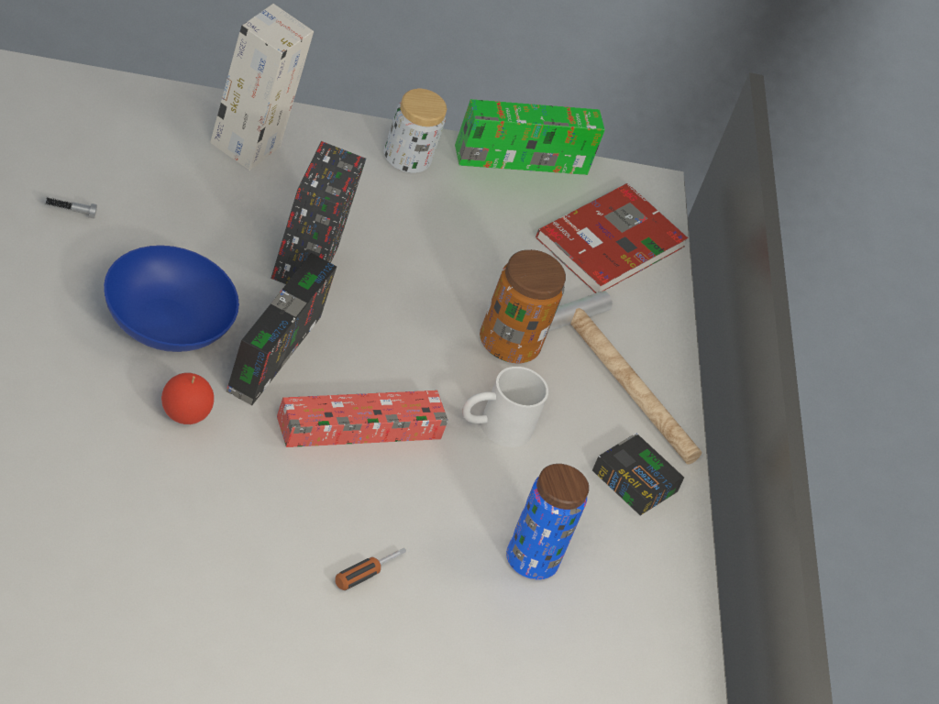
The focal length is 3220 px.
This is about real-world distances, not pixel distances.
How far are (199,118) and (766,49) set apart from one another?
6.994 feet

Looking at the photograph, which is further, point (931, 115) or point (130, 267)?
point (931, 115)

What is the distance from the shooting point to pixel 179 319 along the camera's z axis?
13.084 feet

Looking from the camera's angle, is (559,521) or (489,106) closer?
(559,521)

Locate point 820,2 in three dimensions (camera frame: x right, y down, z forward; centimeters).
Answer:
(68.6, -68.4, 629.2)

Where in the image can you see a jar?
(547,522)

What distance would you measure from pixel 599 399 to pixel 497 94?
1864 mm

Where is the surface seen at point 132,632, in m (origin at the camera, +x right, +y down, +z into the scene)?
(-0.382, 0.318, 3.648)

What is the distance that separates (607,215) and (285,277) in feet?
1.574

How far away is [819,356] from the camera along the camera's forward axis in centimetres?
561.3

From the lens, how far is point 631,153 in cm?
585.0

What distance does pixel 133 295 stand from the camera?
3.991 meters

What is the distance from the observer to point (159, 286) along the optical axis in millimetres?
4012

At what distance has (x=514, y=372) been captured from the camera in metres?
3.981

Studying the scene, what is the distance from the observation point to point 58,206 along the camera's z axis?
4063 millimetres

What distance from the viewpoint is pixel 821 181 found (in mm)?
5929

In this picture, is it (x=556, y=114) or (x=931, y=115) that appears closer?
(x=556, y=114)

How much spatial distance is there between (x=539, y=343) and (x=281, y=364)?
336 mm
